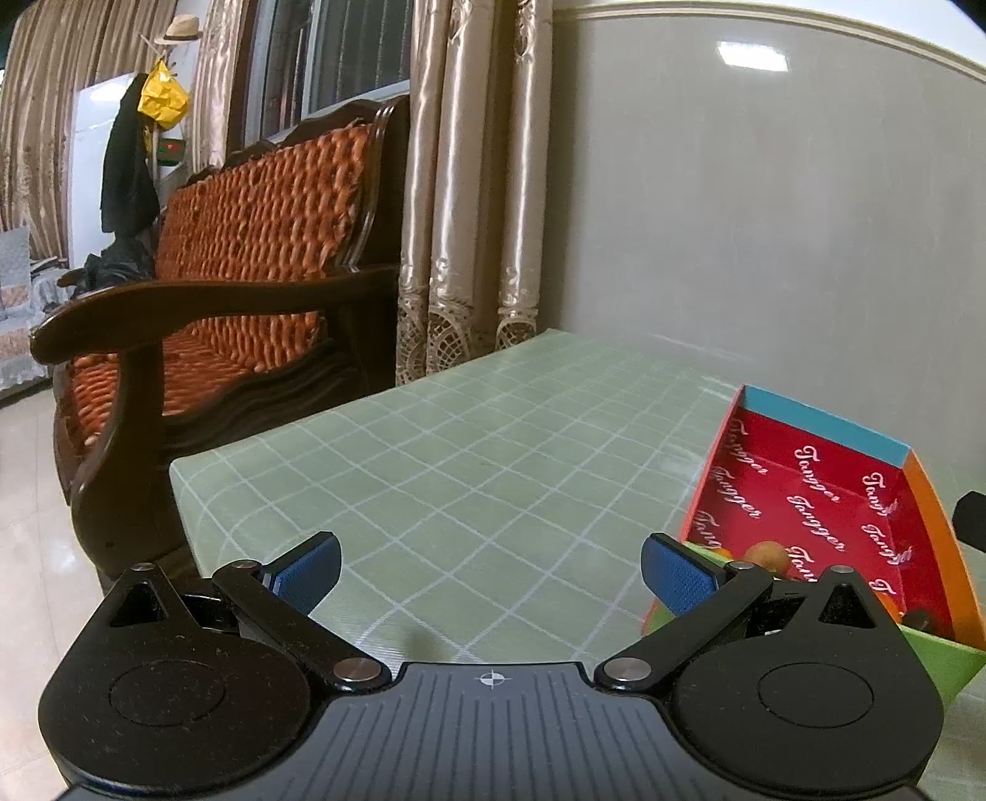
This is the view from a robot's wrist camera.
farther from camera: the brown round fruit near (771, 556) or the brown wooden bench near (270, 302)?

brown wooden bench

